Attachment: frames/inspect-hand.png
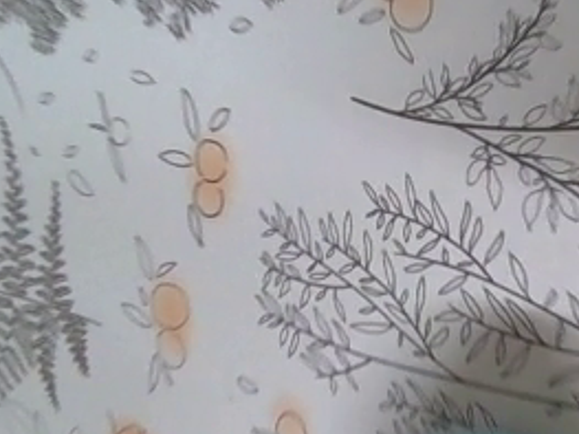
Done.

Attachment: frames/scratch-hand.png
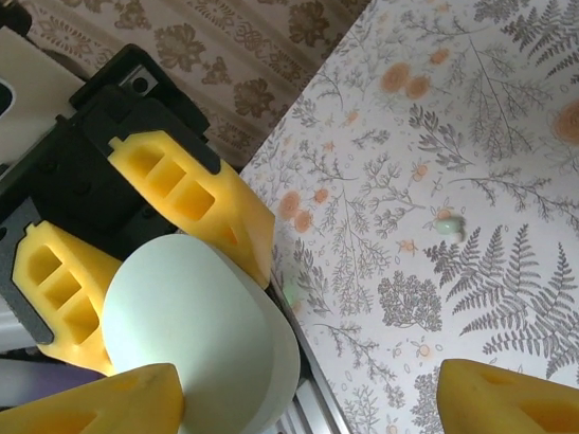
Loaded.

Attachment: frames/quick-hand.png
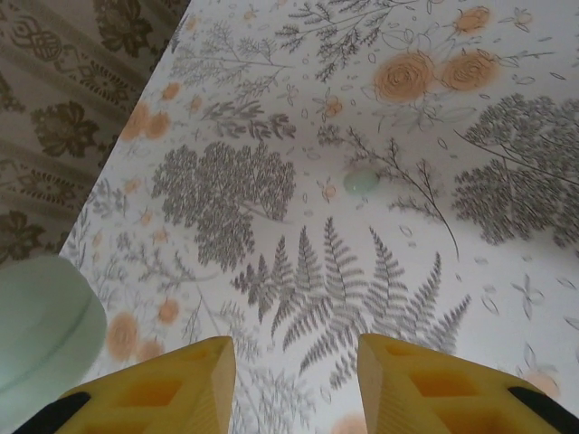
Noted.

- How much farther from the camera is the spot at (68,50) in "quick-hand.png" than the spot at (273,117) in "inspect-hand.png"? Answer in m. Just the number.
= 0.210
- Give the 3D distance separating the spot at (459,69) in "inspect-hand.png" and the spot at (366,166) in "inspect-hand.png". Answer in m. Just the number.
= 0.026
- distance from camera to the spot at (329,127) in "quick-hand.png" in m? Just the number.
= 0.262
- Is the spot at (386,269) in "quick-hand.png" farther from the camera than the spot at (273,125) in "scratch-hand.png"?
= No
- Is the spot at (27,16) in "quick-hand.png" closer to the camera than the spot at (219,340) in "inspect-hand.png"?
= No
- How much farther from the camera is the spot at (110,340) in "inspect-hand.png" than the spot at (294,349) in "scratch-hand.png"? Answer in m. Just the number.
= 0.112
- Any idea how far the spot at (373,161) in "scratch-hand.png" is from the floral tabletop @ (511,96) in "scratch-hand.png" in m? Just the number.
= 0.150
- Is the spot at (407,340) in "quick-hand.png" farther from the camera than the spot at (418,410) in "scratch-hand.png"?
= No
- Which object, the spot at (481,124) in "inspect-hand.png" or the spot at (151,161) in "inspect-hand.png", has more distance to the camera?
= spot at (151,161) in "inspect-hand.png"
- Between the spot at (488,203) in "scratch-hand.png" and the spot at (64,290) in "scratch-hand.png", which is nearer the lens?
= spot at (64,290) in "scratch-hand.png"
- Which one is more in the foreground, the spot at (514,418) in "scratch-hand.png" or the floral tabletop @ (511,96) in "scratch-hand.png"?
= spot at (514,418) in "scratch-hand.png"
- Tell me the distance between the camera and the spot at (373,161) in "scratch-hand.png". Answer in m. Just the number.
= 0.462
